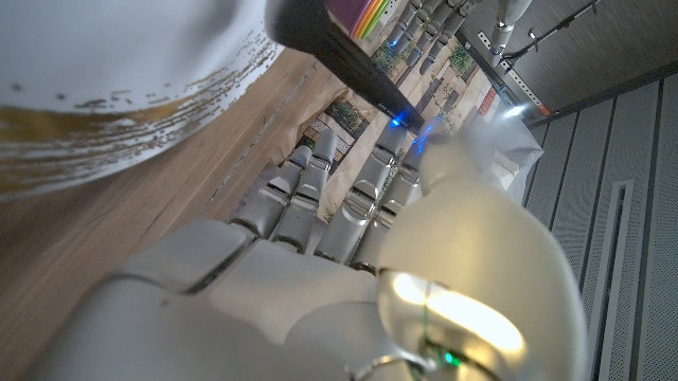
- How far away from the viewer does the white plate at (94,73) sit? (in cm)
- 7.4 centimeters from the camera.
- From this vantage point, how far off is the point at (164,135)? (in cm)
- Depth: 11.2 centimeters.
- Tell me which of the point at (548,116) and the point at (568,202) is more distant from the lens.
- I think the point at (548,116).
- How far does the point at (91,101) lie from the point of view of this shot? (in cm)
- Somewhere near 7.7 centimeters.
- From this vantage point, how far off is the point at (70,194)? (in cm)
- Roughly 10.3 centimeters.
